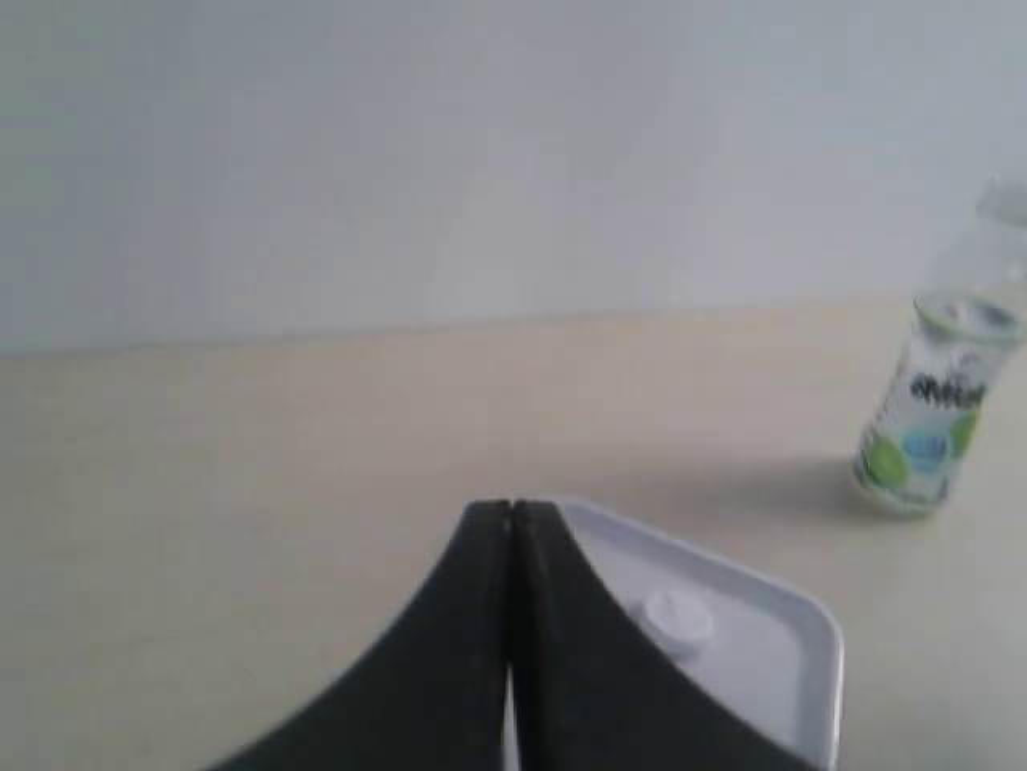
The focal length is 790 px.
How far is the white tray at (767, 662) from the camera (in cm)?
44.4
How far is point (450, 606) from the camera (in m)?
0.085
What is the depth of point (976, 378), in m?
0.497
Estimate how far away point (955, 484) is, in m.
0.561
